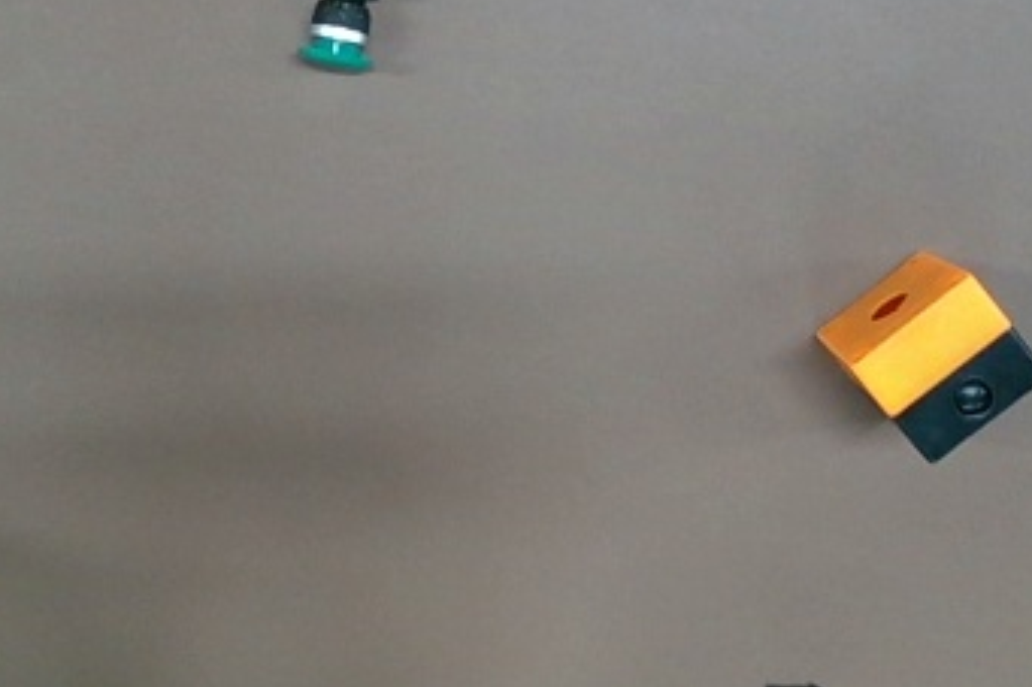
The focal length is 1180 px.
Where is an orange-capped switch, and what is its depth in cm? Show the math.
Location: (930, 346)
Endpoints: (879, 285), (986, 421)
Span in the image = √((986 − 879)² + (421 − 285)²) = 173 px
Actual span ≈ 8.7 cm
Distance = focal length × actual span / span in the image = 1180 × 8.7 / 173 = 59.3 cm
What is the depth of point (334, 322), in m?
0.640
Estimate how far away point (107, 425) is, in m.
0.654
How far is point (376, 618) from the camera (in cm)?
67.1
